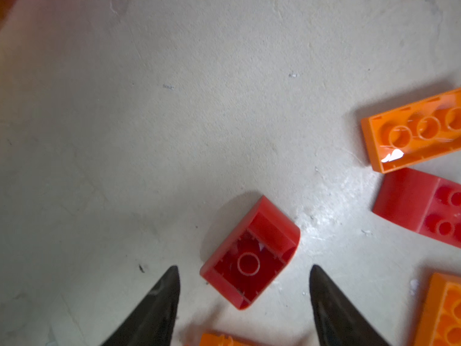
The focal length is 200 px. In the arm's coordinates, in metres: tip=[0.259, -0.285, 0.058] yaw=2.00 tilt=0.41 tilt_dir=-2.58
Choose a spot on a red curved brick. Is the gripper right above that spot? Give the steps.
Red curved brick: at (249, 252)
Where the gripper would land: (247, 248)
Error right in the image ≈ 0.000 m
Error up in the image ≈ -0.001 m
Image right, in the arm's axes = (cos(yaw), sin(yaw)) = (cos(2.00), sin(2.00)) = (-0.416, 0.909)
Image up, in the arm's axes = (-sin(yaw), cos(yaw)) = (-0.909, -0.416)
Move = error right × image right + error up × image up = 0.000 × (-0.416, 0.909) + (-0.001) × (-0.909, -0.416) = (0.001, 0.000) m
Target = tip + move = (0.259, -0.285) + (0.001, 0.000) = (0.260, -0.285) m
Length of the move = √(0.001² + 0.000²) = 0.001 m
Lined up (within 0.02 m)? 0.001 < 0.02, so yes
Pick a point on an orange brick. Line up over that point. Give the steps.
Orange brick: at (427, 127)
Where the gripper would land: (247, 248)
Error right in the image ≈ 0.104 m
Error up in the image ≈ 0.066 m
Image right, in the arm's axes = (cos(yaw), sin(yaw)) = (cos(2.00), sin(2.00)) = (-0.416, 0.909)
Image up, in the arm's axes = (-sin(yaw), cos(yaw)) = (-0.909, -0.416)
Move = error right × image right + error up × image up = 0.104 × (-0.416, 0.909) + 0.066 × (-0.909, -0.416) = (-0.103, 0.067) m
Target = tip + move = (0.259, -0.285) + (-0.103, 0.067) = (0.156, -0.218) m
Length of the move = √((-0.103)² + 0.067²) = 0.123 m
Lined up to begin with (within 0.02 m)? 0.123 ≥ 0.02, so no
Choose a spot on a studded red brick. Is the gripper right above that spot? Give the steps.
Studded red brick: at (433, 208)
Where the gripper would land: (247, 248)
Error right in the image ≈ 0.104 m
Error up in the image ≈ 0.023 m
Image right, in the arm's axes = (cos(yaw), sin(yaw)) = (cos(2.00), sin(2.00)) = (-0.416, 0.909)
Image up, in the arm's axes = (-sin(yaw), cos(yaw)) = (-0.909, -0.416)
Move = error right × image right + error up × image up = 0.104 × (-0.416, 0.909) + 0.023 × (-0.909, -0.416) = (-0.064, 0.085) m
Target = tip + move = (0.259, -0.285) + (-0.064, 0.085) = (0.195, -0.200) m
Length of the move = √((-0.064)² + 0.085²) = 0.106 m
Lined up (within 0.02 m)? 0.106 ≥ 0.02, so no
